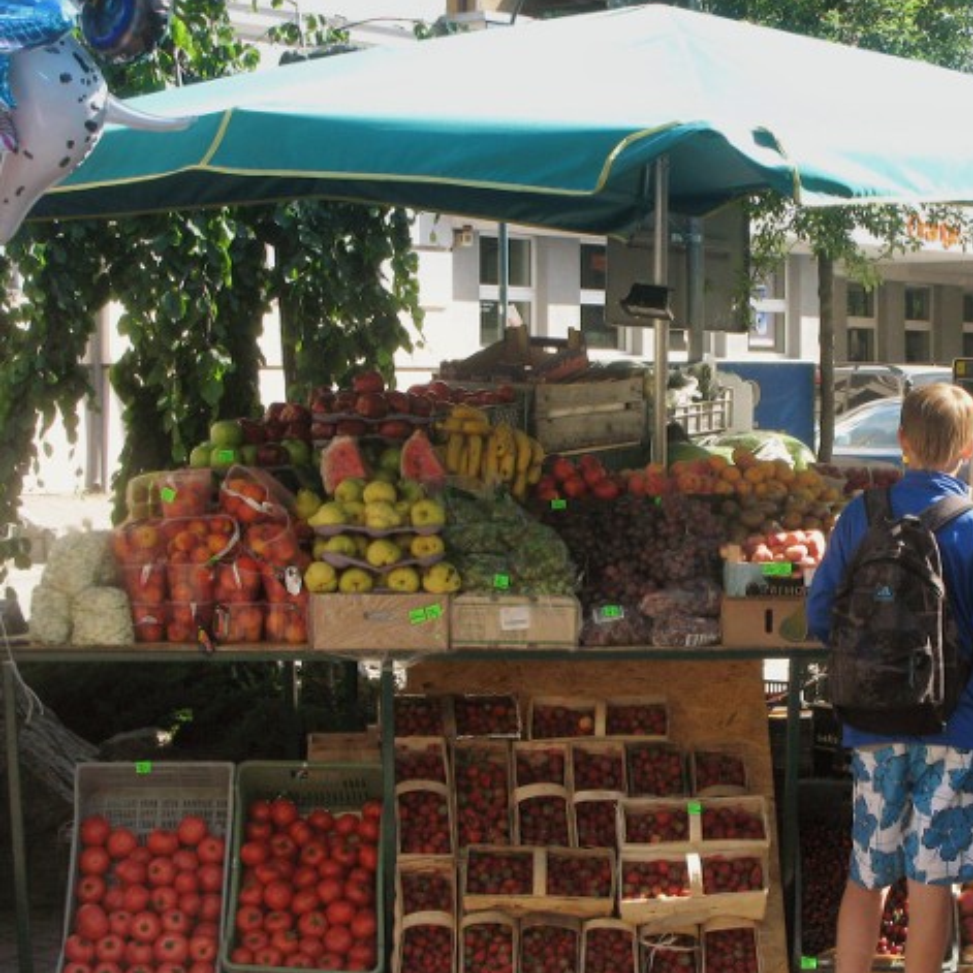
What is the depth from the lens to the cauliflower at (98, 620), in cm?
527.7
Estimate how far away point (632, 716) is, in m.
5.797
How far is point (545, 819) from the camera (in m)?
5.566
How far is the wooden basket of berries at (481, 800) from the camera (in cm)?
559.8
